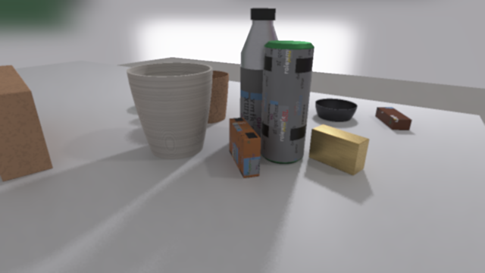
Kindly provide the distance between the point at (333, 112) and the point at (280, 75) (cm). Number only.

19.9

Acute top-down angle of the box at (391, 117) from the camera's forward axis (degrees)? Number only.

1

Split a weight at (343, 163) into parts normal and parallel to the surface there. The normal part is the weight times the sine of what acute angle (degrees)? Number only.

0

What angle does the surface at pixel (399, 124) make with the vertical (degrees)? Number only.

0

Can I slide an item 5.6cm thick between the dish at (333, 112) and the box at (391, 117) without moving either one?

Nope

